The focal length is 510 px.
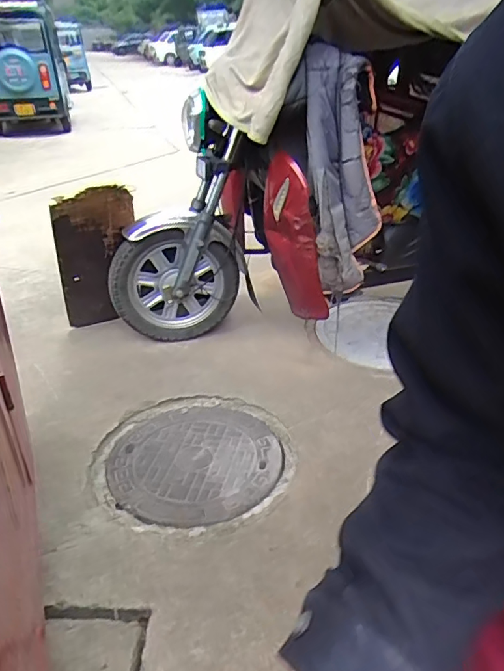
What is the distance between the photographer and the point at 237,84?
2056 mm

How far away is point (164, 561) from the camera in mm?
1426

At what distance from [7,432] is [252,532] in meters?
0.770

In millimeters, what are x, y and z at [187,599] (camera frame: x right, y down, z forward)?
(-165, 680, 1316)

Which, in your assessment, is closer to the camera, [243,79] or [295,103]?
[295,103]

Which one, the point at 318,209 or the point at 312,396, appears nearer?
the point at 318,209

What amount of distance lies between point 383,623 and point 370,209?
1858 mm

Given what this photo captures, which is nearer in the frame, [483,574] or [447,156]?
[447,156]

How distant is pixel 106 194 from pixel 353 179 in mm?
1047

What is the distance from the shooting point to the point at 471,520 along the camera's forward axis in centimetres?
33.7

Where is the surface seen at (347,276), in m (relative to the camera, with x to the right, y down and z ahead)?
(0.392, -0.242, 2.101)

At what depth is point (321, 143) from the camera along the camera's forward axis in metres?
1.909

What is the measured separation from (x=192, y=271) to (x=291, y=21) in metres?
1.092

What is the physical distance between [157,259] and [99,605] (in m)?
1.531

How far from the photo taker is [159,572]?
1.391m

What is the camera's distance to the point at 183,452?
1880mm

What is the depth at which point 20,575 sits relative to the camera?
1442 millimetres

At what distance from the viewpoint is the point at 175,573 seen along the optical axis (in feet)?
4.541

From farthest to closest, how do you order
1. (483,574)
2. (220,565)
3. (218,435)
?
1. (218,435)
2. (220,565)
3. (483,574)

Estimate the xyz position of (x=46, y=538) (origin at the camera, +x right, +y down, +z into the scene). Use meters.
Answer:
(-0.596, 0.590, 1.484)

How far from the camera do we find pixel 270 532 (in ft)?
4.853

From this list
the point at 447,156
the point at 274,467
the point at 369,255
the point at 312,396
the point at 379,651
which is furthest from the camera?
the point at 369,255

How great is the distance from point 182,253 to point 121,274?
31.0 cm
